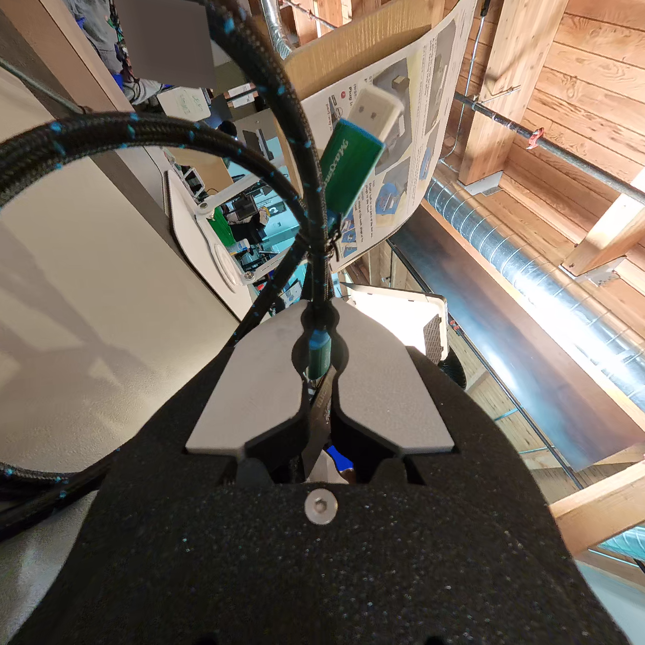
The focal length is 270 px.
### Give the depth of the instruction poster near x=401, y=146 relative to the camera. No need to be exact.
0.42 metres

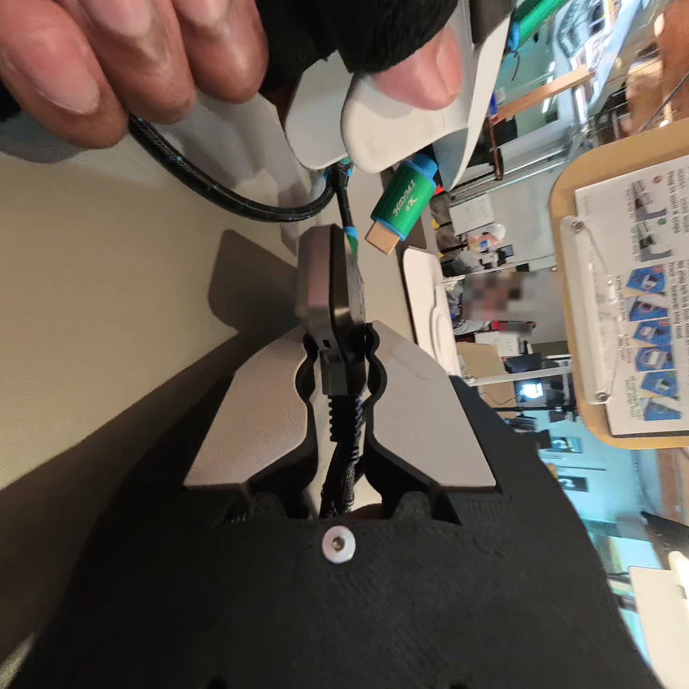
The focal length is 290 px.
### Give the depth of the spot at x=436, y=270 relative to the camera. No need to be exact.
0.42 metres

